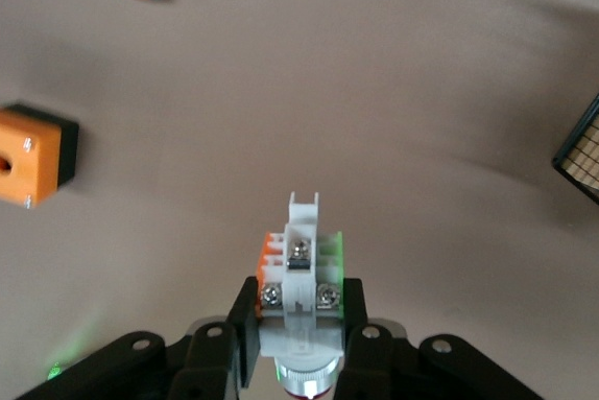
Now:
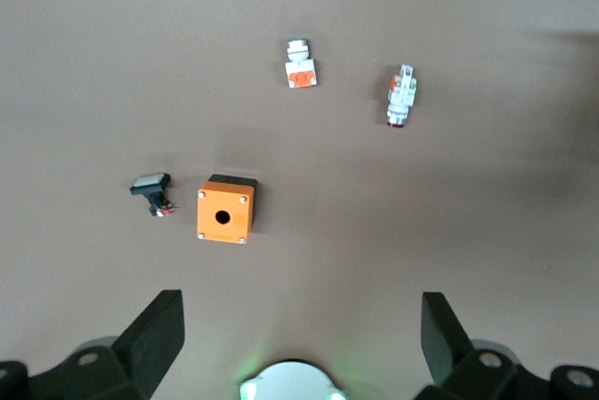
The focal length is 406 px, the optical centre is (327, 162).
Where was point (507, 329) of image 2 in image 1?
hidden
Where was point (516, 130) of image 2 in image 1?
[440, 125]
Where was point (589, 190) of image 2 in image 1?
[521, 225]
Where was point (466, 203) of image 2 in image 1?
[359, 209]
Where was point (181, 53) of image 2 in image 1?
out of view
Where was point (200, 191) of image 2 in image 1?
out of view
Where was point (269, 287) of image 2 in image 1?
[91, 265]
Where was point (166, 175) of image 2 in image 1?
out of view
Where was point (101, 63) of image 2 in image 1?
out of view
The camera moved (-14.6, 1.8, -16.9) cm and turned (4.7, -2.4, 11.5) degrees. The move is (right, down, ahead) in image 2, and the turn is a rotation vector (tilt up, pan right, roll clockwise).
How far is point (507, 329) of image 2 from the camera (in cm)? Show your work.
In image 1: hidden, so can't triangulate
Depth by eye ≈ 69.6 cm
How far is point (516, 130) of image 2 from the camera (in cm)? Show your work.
In image 1: (440, 125)
Lens distortion: small
Without the rotation = (440, 125) rotated by (-4.7, 2.4, -11.5) degrees = (451, 134)
Disparity in x = 451 - 516 = -65 px
Pixels from centre = 451 - 327 = 124 px
Depth = (focal length * move right - pixels from centre * move ahead) / disparity = (406 * (-14.6) - 124 * (-16.9)) / (-65) = (-5927.6 - (-2095.6)) / (-65) = -3832 / (-65) = 59.0 cm
